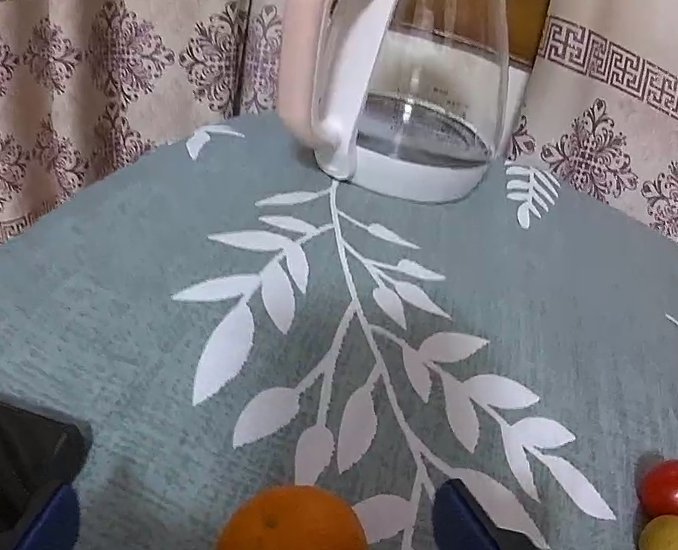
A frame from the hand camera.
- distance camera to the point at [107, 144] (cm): 58.3
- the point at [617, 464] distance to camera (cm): 17.0
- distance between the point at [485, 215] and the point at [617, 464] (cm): 20.3
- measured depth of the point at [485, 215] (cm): 33.2
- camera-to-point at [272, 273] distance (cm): 21.5
